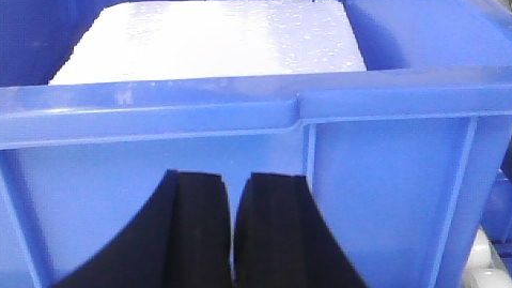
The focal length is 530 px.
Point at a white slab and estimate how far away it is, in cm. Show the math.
Position in the image: (211, 42)
Edges: (75, 44), (353, 32)
Size in the image = √((353 − 75)² + (44 − 32)²) = 278 px
True size ≈ 25.4 cm
Distance = focal length × true size ÷ size in the image = 530 × 25.4 ÷ 278 = 48.4 cm
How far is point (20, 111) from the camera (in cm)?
20.2
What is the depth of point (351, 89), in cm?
20.5
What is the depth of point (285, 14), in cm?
50.5
